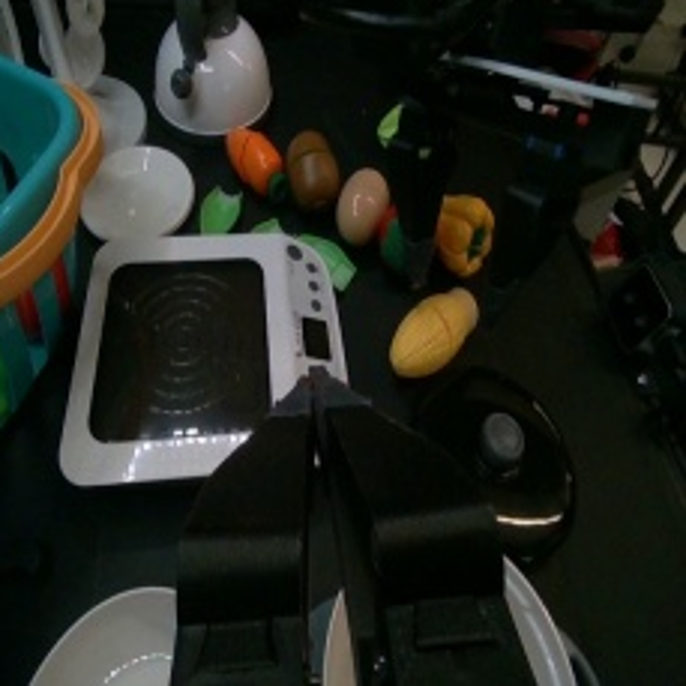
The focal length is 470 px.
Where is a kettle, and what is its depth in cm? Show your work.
Location: (214, 55)
Opposite edges: (156, 56), (250, 24)
Size in the image = √((250 - 156)² + (56 - 24)²) = 99 px
True size ≈ 9.4 cm
Distance = focal length × true size / size in the image = 470 × 9.4 / 99 = 44.6 cm
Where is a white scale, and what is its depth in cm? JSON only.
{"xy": [205, 340], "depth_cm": 31.6}
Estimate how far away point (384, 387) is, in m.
0.342
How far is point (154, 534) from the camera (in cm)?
28.2
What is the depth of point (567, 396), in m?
0.348
